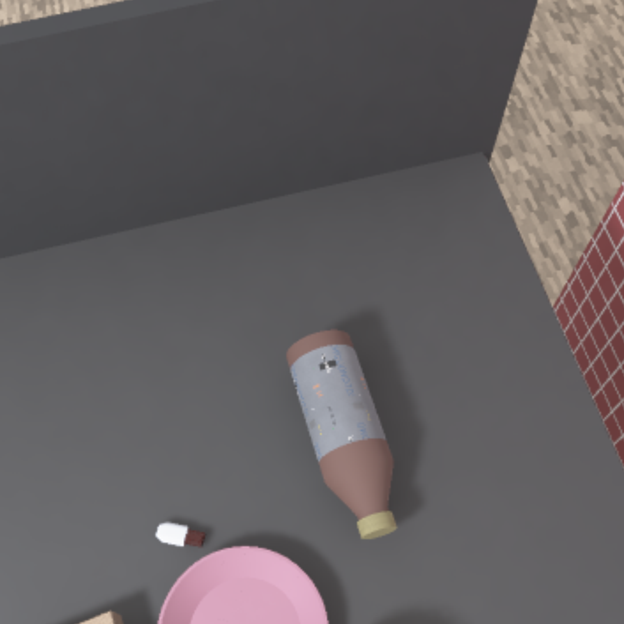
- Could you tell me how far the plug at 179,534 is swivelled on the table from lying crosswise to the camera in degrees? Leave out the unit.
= 11
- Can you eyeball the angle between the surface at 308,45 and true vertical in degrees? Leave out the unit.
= 0
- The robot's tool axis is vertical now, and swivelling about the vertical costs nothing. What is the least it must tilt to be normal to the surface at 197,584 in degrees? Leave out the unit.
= 46
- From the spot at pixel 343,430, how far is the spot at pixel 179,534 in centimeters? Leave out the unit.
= 16.6
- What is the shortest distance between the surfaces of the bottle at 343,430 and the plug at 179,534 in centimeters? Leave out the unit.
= 11.1
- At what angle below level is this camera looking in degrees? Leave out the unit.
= 61
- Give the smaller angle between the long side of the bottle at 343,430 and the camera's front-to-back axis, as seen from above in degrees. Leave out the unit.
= 14
